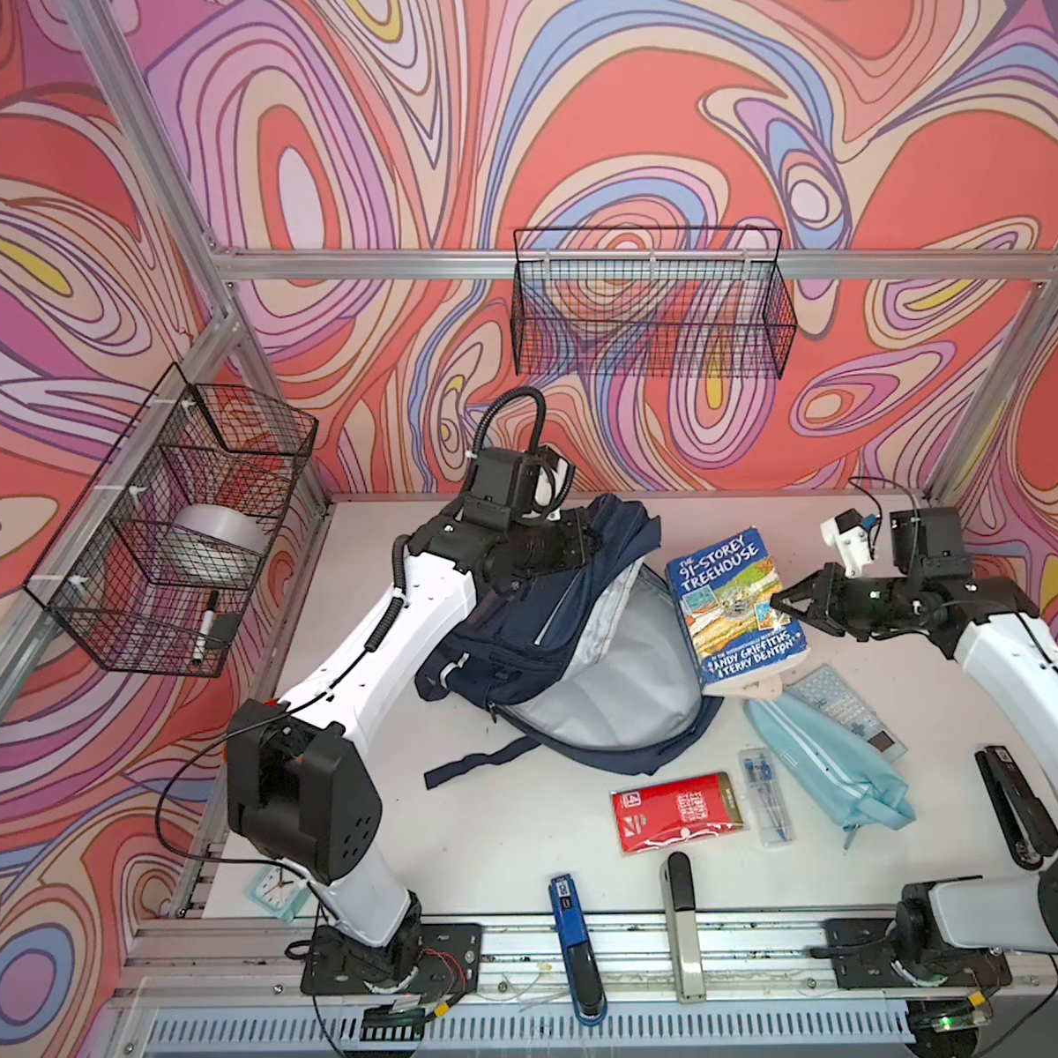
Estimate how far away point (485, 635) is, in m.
0.91
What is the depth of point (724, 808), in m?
0.86
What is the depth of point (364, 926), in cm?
59.5
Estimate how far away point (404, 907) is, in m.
0.64
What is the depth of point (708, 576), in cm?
86.5
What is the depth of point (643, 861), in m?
0.82
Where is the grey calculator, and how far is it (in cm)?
(823, 685), 96.6 cm
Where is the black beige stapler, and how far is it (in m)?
(682, 904), 0.740 m
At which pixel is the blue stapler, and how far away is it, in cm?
(565, 904), 74.8 cm
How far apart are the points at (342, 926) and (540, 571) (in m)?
0.40
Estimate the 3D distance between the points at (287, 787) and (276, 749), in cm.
3.5
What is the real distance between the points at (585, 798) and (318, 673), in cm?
49.5
